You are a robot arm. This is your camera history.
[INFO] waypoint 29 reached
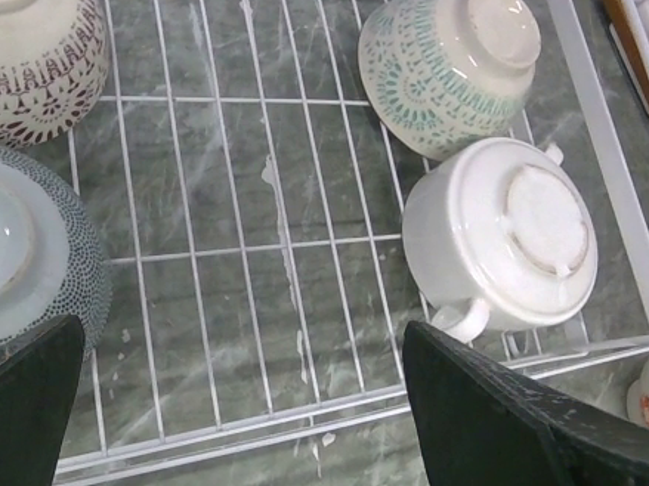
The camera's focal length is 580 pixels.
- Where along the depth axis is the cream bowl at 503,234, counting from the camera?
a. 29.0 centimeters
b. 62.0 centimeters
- a
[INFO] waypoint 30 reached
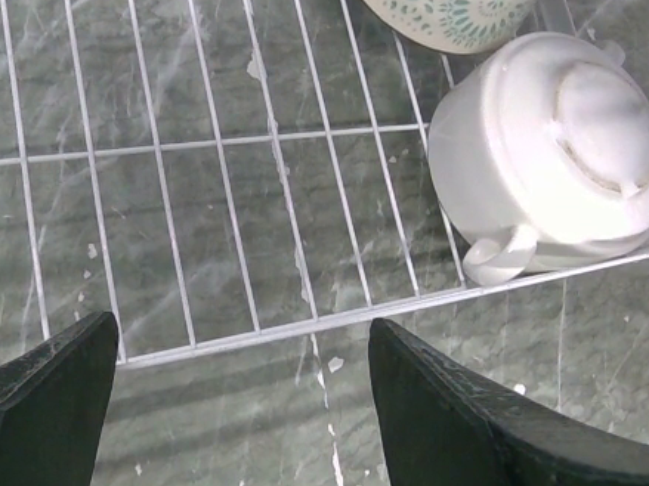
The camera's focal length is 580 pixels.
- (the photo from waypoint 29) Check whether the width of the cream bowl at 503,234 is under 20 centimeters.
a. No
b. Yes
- b
